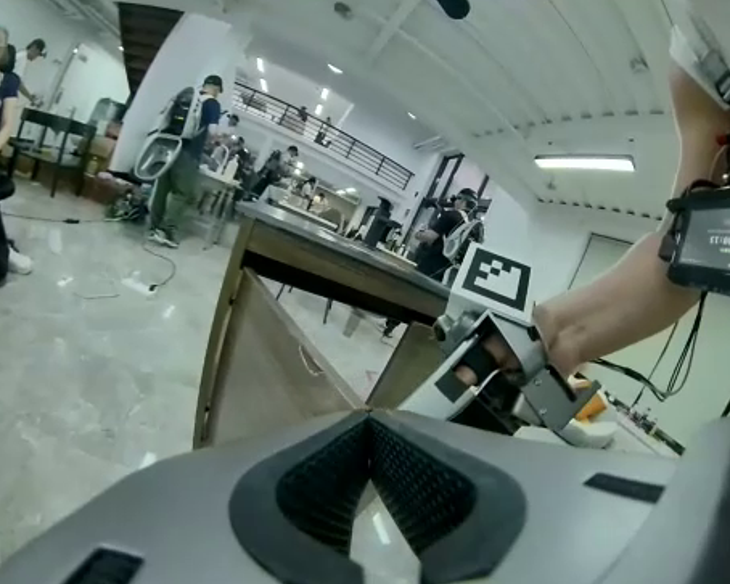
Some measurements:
**The spot at pixel x=434, y=298 — depth, in centimetres? No need to be exact.**
53 centimeters.

**Of the spot at pixel x=172, y=332 and the spot at pixel x=467, y=308, which one is farther from the camera?**
The spot at pixel x=172, y=332.

**I need to know: is the spot at pixel x=386, y=501 nearer the camera than the spot at pixel x=192, y=287 is?**
Yes.

**How far does the spot at pixel x=393, y=448 lie from the point of view of this shot, in centimetres? No need to be exact.**
9 centimeters.

**distance from camera to the spot at pixel x=502, y=312, in centimetres? No need to be exact.**
16 centimeters.

